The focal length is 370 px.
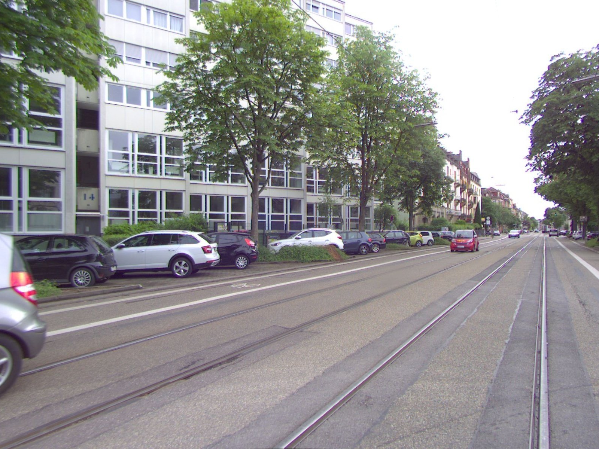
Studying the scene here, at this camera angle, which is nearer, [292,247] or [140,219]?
[292,247]

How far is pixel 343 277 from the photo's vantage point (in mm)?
10854

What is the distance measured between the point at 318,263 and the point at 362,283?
19.5 ft

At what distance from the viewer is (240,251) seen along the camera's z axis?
1460 centimetres

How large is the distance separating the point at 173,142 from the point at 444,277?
80.0ft

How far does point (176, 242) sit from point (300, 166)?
22647mm

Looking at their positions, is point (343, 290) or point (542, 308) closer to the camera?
point (542, 308)

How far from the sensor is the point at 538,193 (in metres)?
60.4

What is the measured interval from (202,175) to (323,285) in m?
21.9

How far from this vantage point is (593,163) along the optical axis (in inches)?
1188

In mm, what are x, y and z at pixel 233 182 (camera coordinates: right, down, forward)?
(-5445, -3339, 30072)

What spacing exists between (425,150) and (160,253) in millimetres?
31440

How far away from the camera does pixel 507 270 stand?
12364mm

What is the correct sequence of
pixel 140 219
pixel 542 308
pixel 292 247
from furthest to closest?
pixel 140 219 > pixel 292 247 > pixel 542 308

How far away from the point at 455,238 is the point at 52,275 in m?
26.3

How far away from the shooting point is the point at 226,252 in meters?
14.4

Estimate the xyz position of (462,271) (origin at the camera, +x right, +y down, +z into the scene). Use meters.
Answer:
(5.21, 1.46, 11.93)

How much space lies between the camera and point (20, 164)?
1594 centimetres

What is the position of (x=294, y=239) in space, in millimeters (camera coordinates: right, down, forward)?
(-260, 778, 19918)

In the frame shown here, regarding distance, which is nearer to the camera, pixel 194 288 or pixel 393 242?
pixel 194 288

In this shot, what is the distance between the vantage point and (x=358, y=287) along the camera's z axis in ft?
29.0

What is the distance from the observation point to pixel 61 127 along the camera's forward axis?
16.7 metres

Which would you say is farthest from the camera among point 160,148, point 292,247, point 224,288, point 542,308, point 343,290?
point 160,148
